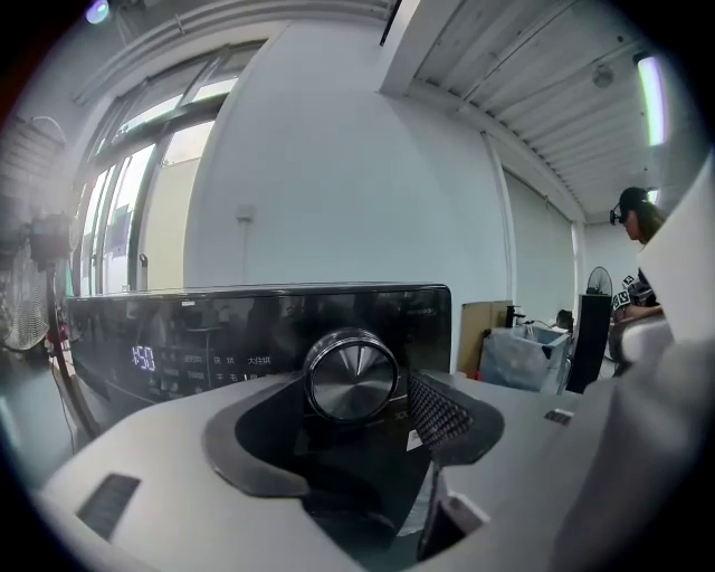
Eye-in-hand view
Can you tell how far the surface at (398, 200) is from the camera, in m? Round it. Leave out the unit.
0.92
Do you have the dial in sight?
Yes
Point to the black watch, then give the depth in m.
Not in frame
Next, the distance between the surface at (250, 200) and the surface at (257, 209). Report lengths in m. Round it. Leave out the unit.
0.07
